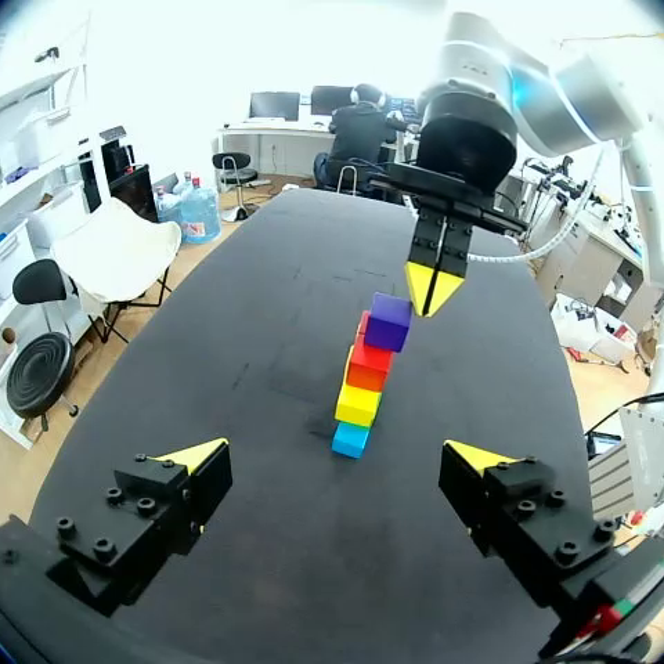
Measured across, the purple cube @ (390, 311) comes to 0.029m.
The yellow cube @ (356, 404) is roughly 0.032m across.
Comparing the yellow cube @ (356, 404) with the blue cube @ (350, 439), the object at greater depth is the blue cube.
The purple cube @ (390, 311) is at a depth of 0.211m.
